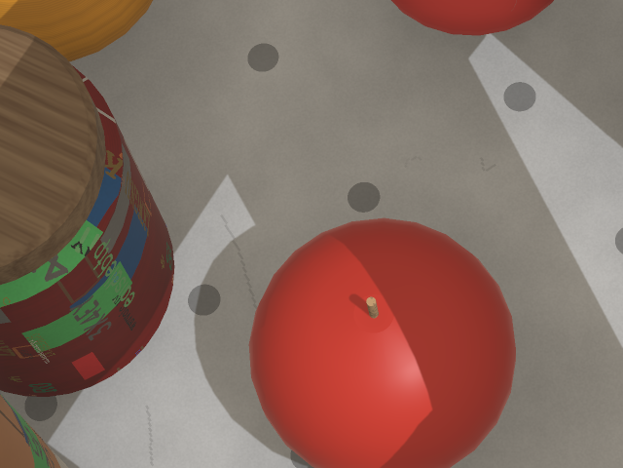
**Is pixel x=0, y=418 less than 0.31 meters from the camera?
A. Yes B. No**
B. No

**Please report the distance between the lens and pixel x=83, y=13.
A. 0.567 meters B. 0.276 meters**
A. 0.567 meters

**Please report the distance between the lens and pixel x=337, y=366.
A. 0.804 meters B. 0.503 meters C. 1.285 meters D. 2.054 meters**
B. 0.503 meters

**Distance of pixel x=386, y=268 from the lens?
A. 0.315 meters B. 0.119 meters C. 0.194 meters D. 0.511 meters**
D. 0.511 meters

